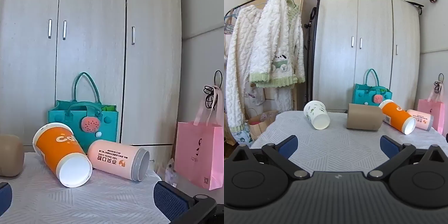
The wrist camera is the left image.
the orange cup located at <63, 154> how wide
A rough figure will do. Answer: Approx. 0.07 m
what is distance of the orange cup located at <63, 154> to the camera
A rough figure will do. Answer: Approx. 0.36 m
